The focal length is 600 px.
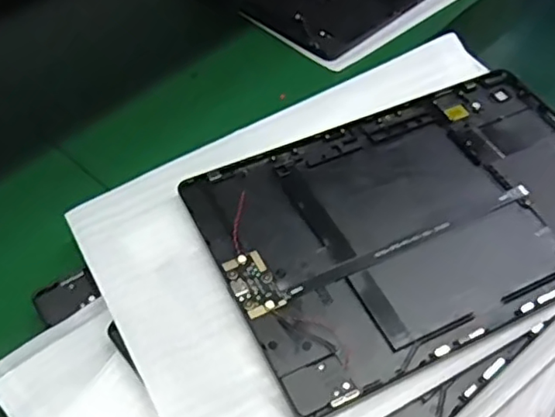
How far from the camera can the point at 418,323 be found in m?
0.299

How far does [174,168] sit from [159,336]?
124 mm

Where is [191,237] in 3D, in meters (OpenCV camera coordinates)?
(-0.048, 0.017, 0.330)

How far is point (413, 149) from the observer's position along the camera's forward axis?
38.1cm

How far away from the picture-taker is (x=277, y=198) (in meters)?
0.353

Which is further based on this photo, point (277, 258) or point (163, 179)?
point (163, 179)

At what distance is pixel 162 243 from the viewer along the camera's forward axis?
0.332 meters

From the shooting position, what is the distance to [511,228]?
1.117 feet

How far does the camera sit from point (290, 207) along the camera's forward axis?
348 mm

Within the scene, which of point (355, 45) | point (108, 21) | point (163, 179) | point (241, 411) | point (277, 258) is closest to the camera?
point (241, 411)

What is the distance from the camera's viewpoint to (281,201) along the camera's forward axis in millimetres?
352

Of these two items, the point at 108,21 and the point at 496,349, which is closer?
the point at 496,349

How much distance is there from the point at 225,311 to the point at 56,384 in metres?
0.093

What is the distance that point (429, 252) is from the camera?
32.9cm

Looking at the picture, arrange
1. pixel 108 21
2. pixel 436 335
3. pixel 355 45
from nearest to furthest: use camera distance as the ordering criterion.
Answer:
pixel 436 335 < pixel 355 45 < pixel 108 21

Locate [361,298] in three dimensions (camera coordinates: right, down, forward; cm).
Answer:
(4.4, 4.8, 30.9)

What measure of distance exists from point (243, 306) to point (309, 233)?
0.197ft

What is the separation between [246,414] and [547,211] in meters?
0.211

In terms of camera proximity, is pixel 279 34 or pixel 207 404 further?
pixel 279 34

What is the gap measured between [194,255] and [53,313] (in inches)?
3.36

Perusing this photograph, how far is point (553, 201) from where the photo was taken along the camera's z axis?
1.157 feet

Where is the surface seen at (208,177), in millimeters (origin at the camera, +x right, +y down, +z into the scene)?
(-41, -18, 359)

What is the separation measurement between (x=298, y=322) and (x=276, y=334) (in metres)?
0.014
